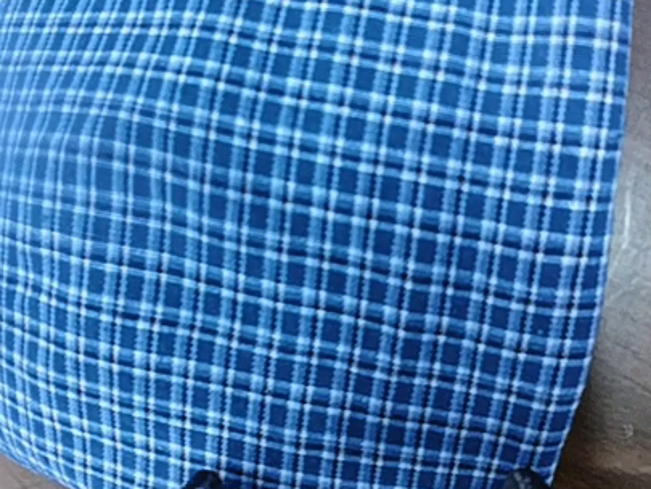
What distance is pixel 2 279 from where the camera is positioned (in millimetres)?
105

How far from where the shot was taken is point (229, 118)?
0.318 ft

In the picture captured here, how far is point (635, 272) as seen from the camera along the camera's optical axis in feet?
0.307

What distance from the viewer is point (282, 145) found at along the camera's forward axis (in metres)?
0.097

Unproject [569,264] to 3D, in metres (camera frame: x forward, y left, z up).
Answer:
(0.086, -0.041, -0.004)

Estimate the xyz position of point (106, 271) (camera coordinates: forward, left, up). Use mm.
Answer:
(99, 42, -5)

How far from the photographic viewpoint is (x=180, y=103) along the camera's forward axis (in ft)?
0.316

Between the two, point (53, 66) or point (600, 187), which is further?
point (53, 66)

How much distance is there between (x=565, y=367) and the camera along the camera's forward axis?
3.44 inches

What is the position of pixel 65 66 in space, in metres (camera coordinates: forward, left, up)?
(0.105, 0.057, 0.037)

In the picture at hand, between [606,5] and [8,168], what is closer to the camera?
[606,5]

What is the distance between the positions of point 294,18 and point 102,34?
4.3cm

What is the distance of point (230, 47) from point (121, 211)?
0.037m

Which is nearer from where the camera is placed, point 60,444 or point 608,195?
point 608,195

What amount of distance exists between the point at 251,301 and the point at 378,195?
30mm

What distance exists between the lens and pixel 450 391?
0.303 feet

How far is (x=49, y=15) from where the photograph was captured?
11.0 cm

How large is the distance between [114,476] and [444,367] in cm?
7.2

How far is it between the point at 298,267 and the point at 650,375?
0.236 ft

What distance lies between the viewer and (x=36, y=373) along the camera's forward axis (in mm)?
104
